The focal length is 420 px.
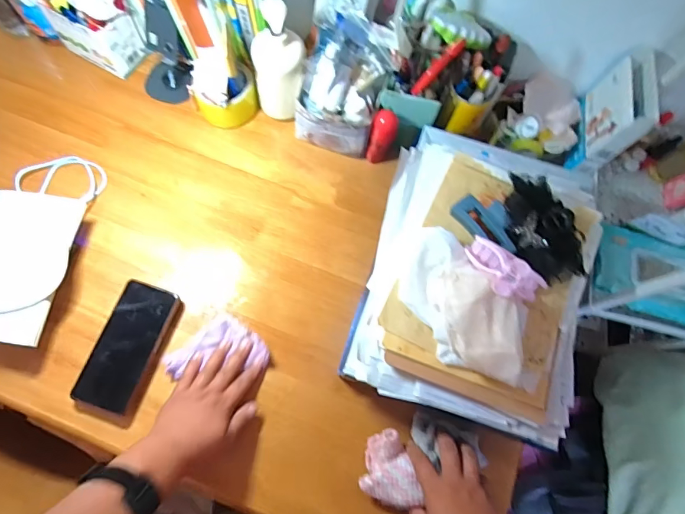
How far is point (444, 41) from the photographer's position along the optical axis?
0.585 metres

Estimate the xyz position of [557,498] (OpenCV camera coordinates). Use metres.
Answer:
(0.296, 0.334, 0.591)

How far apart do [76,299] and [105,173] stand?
0.193m

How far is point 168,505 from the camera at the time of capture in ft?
3.132

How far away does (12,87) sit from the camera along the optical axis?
0.655 m

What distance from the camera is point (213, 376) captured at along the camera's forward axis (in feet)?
1.719

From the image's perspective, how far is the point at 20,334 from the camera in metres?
0.496

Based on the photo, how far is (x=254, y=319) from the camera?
1.903 ft

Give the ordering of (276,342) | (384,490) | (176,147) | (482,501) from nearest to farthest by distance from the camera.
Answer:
1. (482,501)
2. (384,490)
3. (276,342)
4. (176,147)

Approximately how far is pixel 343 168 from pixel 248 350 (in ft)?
1.015

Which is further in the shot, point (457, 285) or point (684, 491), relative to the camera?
point (684, 491)

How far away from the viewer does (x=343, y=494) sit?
20.85 inches

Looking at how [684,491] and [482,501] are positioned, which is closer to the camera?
[482,501]

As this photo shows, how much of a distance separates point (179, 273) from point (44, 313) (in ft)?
0.553

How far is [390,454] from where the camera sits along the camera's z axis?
517 millimetres

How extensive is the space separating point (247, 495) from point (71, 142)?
22.38 inches

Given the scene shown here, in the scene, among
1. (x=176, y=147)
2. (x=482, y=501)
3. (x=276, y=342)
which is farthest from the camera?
(x=176, y=147)

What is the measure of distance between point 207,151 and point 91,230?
205mm

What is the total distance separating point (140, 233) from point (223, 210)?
0.123m

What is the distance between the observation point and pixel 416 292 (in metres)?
0.490

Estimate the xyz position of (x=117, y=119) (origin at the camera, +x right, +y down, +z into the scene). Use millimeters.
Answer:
(-356, -218, 649)

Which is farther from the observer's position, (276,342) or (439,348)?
(276,342)

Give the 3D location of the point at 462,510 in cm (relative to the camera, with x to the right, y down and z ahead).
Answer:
(12.5, 26.5, 44.4)
